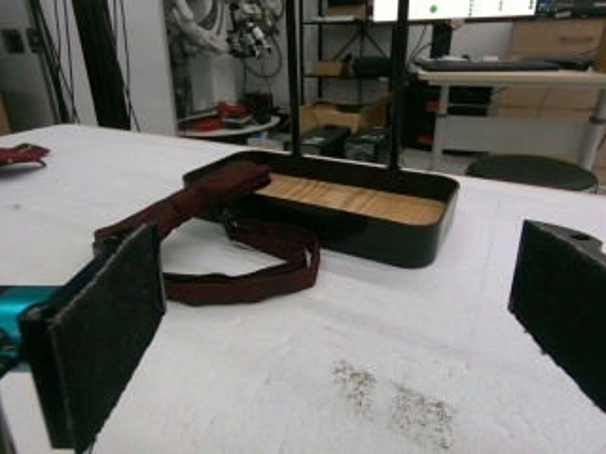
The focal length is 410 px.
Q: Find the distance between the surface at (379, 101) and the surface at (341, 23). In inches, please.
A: Around 29.9 in.
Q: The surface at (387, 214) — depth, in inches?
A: About 12.0 in from the camera.
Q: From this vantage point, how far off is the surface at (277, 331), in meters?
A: About 0.201 m.
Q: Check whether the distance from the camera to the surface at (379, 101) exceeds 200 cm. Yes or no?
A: yes
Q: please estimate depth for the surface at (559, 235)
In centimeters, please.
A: Approximately 8.6 cm.
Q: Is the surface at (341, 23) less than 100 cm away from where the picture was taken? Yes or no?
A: no
